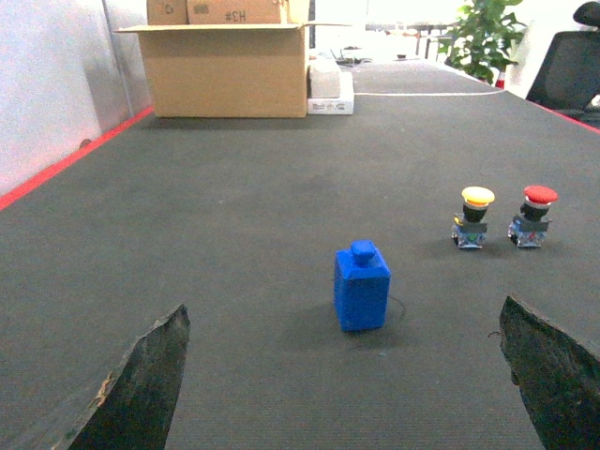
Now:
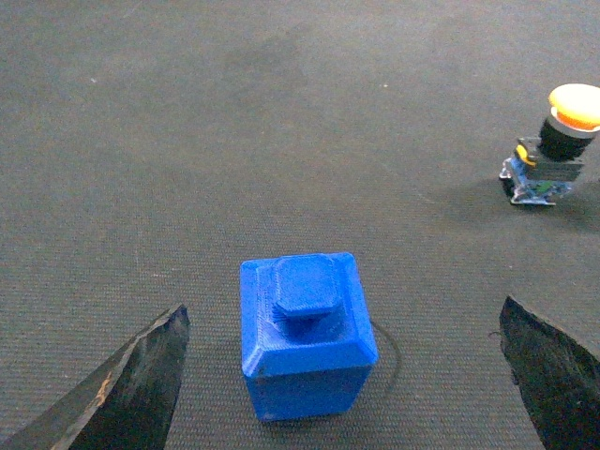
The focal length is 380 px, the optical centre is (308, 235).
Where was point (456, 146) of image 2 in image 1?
[428, 224]
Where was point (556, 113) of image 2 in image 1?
[466, 200]
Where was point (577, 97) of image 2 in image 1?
[474, 192]
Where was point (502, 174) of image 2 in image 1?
[452, 235]
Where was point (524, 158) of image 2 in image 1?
[458, 223]
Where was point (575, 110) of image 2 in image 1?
[474, 197]
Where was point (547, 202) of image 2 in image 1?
[477, 246]
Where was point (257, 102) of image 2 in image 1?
[314, 208]
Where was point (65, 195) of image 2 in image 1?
[224, 253]
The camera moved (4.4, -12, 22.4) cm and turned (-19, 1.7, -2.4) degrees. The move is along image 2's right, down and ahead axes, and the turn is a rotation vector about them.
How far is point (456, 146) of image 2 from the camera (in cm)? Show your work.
Match in image 1: (428, 224)
Lens distortion: small
With the camera's turn undone = (428, 224) rotated by (19, -1.7, 2.4) degrees = (426, 98)
Parallax in y = 98 - 146 = -48 px
Pixels from centre = 98 - 235 = -137 px
Depth = (focal length * move down - pixels from centre * move ahead) / parallax = (380 * (-12) - (-137) * 22.4) / (-48) = (-4560 - (-3068.8)) / (-48) = -1491.2 / (-48) = 31.1 cm
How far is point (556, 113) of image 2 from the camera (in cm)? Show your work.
Match in image 1: (466, 200)
Lens distortion: small
With the camera's turn undone = (466, 200) rotated by (19, -1.7, 2.4) degrees = (470, 72)
Parallax in x = 470 - 556 = -86 px
Pixels from centre = 470 - 308 = 162 px
Depth = (focal length * move right - pixels from centre * move ahead) / parallax = (380 * 4.4 - 162 * 22.4) / (-86) = (1672 - 3628.8) / (-86) = -1956.8 / (-86) = 22.8 cm
